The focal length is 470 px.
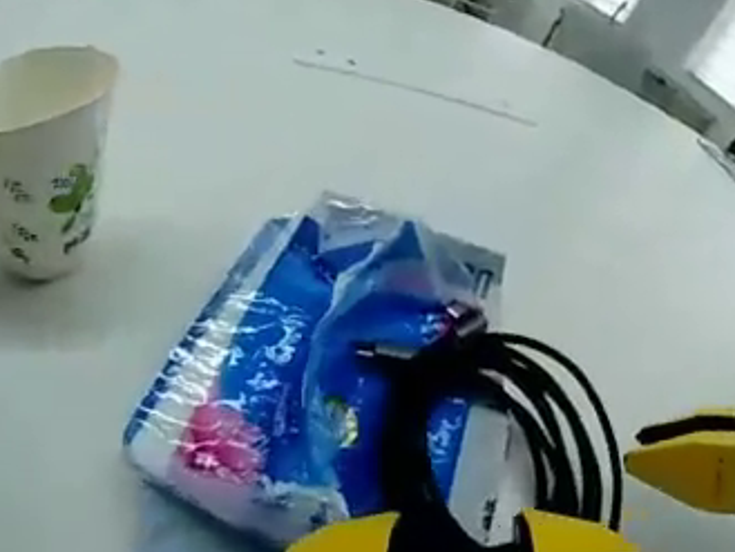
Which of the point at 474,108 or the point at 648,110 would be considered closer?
the point at 474,108

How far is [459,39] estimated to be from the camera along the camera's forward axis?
723 millimetres

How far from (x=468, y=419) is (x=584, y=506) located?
6.3 cm

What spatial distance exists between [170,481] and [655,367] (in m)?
0.29

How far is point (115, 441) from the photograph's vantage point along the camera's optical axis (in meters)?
0.14

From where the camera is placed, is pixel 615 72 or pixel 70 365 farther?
pixel 615 72

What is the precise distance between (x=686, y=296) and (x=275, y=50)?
0.46 meters

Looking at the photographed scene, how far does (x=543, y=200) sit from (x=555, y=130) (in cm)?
21.2

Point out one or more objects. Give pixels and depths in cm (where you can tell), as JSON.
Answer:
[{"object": "round white table", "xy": [175, 65], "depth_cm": 34.3}, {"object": "blue plastic packet", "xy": [291, 378], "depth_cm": 15.9}, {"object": "coiled black cable", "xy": [479, 445]}]

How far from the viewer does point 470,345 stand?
19.0 centimetres

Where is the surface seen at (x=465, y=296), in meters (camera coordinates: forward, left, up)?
(0.219, -0.046, -0.009)

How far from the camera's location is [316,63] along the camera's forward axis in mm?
425

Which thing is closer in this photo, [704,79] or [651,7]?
[704,79]

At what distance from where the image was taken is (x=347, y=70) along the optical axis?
435 millimetres

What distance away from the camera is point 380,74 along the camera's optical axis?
45.8cm

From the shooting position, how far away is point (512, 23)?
113.16 inches

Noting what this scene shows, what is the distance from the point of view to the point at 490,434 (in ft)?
0.60

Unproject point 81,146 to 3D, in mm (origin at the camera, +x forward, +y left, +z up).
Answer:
(146, 107, 48)
